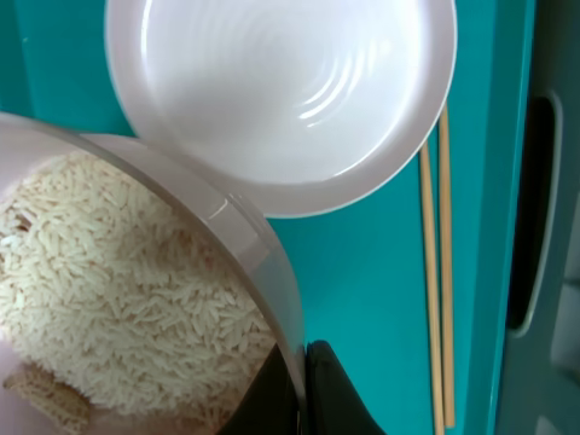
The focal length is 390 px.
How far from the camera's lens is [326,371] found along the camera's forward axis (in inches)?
2.93

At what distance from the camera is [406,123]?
23.0 cm

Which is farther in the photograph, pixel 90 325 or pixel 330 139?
pixel 330 139

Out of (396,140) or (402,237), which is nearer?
(396,140)

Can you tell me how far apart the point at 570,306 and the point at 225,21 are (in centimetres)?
25.0

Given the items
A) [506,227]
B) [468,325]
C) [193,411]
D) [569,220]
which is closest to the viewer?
[193,411]

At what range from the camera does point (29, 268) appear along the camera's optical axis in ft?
0.44

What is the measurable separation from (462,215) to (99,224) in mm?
210

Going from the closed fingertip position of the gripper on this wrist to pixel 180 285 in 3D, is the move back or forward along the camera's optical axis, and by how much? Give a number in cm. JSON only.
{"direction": "forward", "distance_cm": 4.3}

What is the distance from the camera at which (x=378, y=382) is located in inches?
10.90

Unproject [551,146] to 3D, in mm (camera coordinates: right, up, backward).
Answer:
(151, 41, -219)

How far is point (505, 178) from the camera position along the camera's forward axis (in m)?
0.24

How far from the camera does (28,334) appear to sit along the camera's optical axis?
13.9 centimetres

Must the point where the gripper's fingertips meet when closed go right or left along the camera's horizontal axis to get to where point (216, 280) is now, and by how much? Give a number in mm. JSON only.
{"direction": "left", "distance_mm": 27}

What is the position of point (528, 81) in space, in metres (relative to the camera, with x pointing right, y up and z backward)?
(0.144, 0.082, -0.230)

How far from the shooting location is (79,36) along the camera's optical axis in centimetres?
22.3

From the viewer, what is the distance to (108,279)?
0.14 m

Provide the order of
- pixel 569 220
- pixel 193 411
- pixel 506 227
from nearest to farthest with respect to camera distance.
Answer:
pixel 193 411, pixel 569 220, pixel 506 227

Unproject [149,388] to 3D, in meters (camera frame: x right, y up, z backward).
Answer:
(-0.050, -0.061, -0.141)

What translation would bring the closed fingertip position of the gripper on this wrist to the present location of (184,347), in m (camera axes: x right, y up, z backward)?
(-0.039, -0.012, -0.044)

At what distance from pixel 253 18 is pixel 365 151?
0.326 feet

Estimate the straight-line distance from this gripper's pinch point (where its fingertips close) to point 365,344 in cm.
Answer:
18.9

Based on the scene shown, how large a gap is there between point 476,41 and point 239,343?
215 mm

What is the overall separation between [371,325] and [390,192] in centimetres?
9.2

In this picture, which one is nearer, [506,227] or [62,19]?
[62,19]

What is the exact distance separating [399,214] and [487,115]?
0.265 feet

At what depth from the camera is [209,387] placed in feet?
0.45
